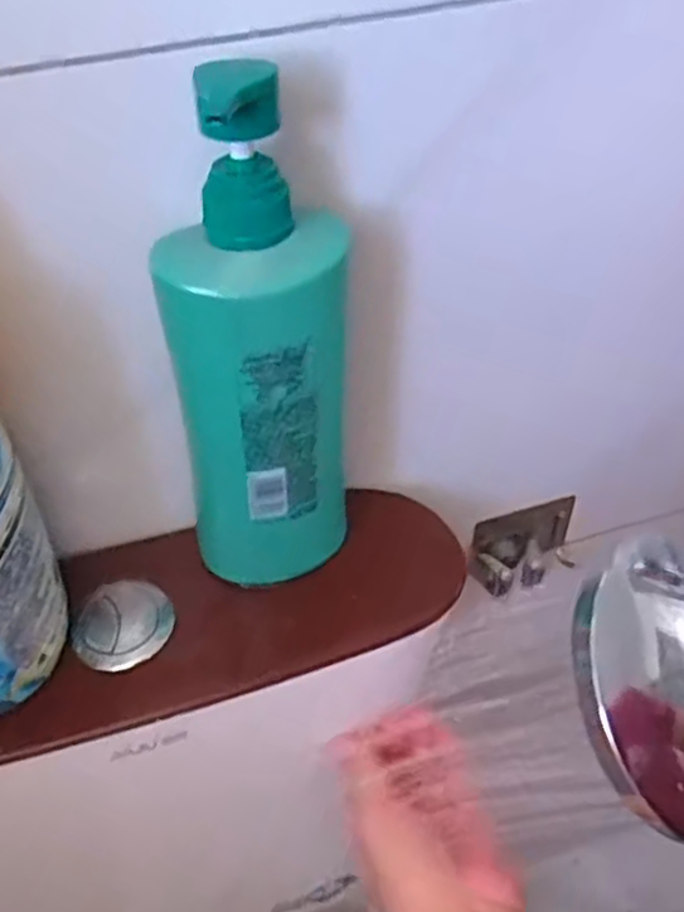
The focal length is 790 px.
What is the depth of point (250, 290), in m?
0.344
